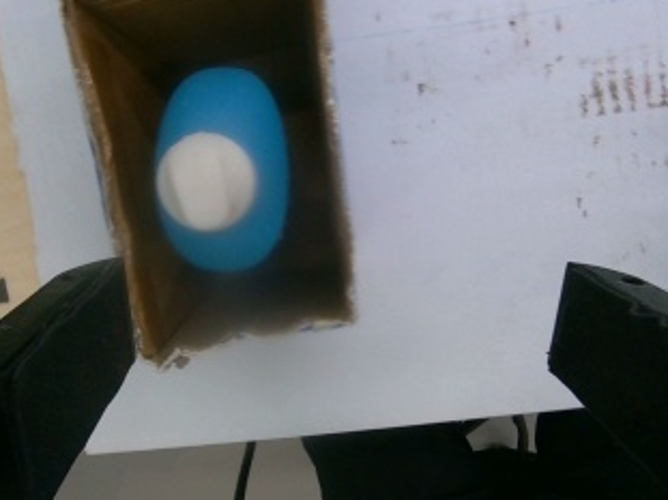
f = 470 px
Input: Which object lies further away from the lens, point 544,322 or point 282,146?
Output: Point 544,322 is further.
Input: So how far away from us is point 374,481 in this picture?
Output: Looks like 49.0 cm.
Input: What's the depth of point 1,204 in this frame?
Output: 35.5 cm from the camera.
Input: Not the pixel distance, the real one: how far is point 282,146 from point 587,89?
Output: Around 26.9 cm, point to point.
